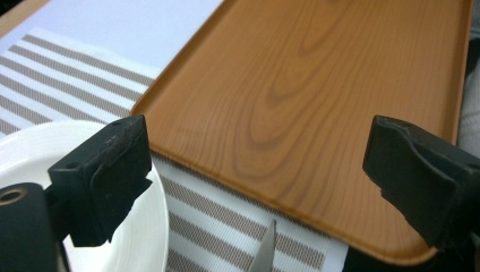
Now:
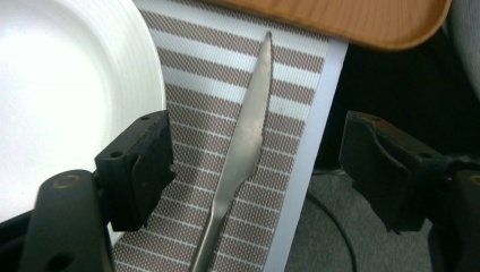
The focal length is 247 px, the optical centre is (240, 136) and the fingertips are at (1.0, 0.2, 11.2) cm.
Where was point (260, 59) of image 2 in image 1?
[263, 243]
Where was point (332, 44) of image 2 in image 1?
[332, 243]
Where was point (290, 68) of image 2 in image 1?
[290, 259]
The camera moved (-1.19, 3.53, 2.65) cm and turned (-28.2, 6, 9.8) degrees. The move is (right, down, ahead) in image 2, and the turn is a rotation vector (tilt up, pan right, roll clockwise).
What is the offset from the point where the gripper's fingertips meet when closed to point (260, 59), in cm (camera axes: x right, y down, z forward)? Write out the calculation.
In image 1: (263, 243)
Lens distortion: small
With the camera's turn undone = (263, 243) rotated by (28.2, -6, -9.8) degrees = (242, 113)
Parallax in y = 113 − 59 = 54 px
Pixels from centre = 113 − 136 = -23 px
Depth = (focal length × move down − pixels from centre × move ahead) ÷ parallax = (247 × 3.53 − (-23) × 2.65) ÷ 54 = (871.91 − (-60.95)) ÷ 54 = 932.86 ÷ 54 = 17.3 cm
Right of the camera = (x − centre x) × depth ÷ focal length = (260 − 240) × 17.3 ÷ 247 = 1.4 cm
Down from the camera = (y − centre y) × depth ÷ focal length = (59 − 136) × 17.3 ÷ 247 = -5.4 cm
Offset = (right, down, depth) − fingertips = (1.4, -5.4, 17.3) − (1.0, 0.2, 11.2) = (0.4, -5.6, 6.1) cm
Is that point where the fingertips would close? no
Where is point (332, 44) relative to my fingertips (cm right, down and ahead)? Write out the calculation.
In image 1: (332, 243)
Lens distortion: small
With the camera's turn undone = (332, 243) rotated by (28.2, -6, -9.8) degrees = (303, 101)
Parallax in y = 101 − 44 = 57 px
Pixels from centre = 101 − 136 = -35 px
Depth = (focal length × move down − pixels from centre × move ahead) ÷ parallax = (247 × 3.53 − (-35) × 2.65) ÷ 57 = (871.91 − (-92.75)) ÷ 57 = 964.66 ÷ 57 = 16.9 cm
Right of the camera = (x − centre x) × depth ÷ focal length = (332 − 240) × 16.9 ÷ 247 = 6.3 cm
Down from the camera = (y − centre y) × depth ÷ focal length = (44 − 136) × 16.9 ÷ 247 = -6.3 cm
Offset = (right, down, depth) − fingertips = (6.3, -6.3, 16.9) − (1.0, 0.2, 11.2) = (5.3, -6.5, 5.7) cm
Is that point where the fingertips would close? no
